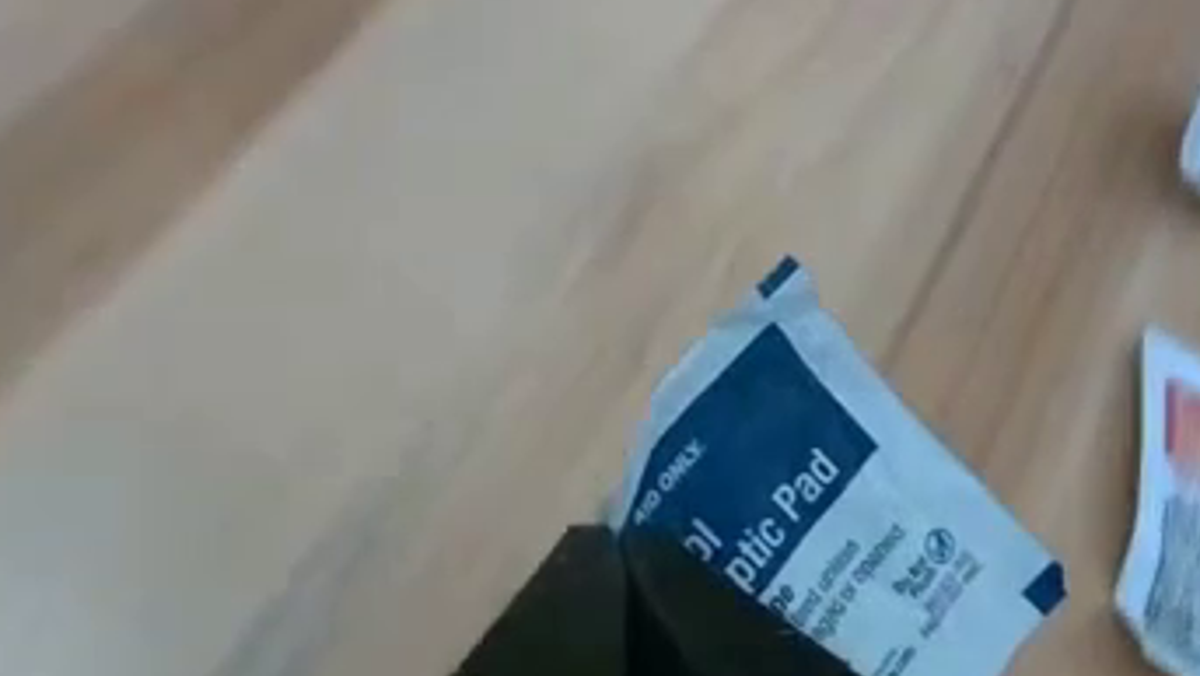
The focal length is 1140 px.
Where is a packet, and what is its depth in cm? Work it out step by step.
Pixel: (795, 478)
Edge pixels: (673, 371), (1026, 636)
Span in pixels = sqrt((1026 - 673)^2 + (636 - 371)^2) = 441 px
Real span ≈ 4.7 cm
Depth = focal length * real span / span in pixels = 1140 * 4.7 / 441 = 12.1 cm
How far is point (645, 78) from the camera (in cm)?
19.1
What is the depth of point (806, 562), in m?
0.113
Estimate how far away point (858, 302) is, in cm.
18.4
